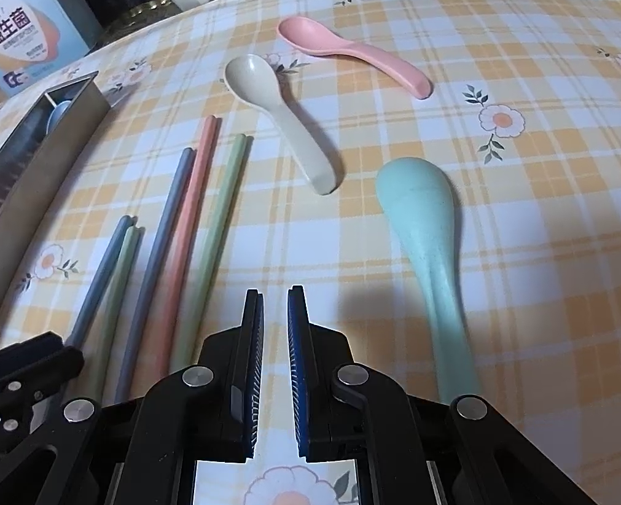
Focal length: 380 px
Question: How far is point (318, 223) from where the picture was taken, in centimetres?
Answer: 19.3 centimetres

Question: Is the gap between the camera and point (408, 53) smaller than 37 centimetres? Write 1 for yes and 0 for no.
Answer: 1

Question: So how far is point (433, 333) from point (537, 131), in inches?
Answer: 5.5 inches

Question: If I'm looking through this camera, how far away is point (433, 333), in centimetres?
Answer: 15.0 centimetres

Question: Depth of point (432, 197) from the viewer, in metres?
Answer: 0.166 metres

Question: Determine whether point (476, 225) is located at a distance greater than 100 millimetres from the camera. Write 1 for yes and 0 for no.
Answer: 1

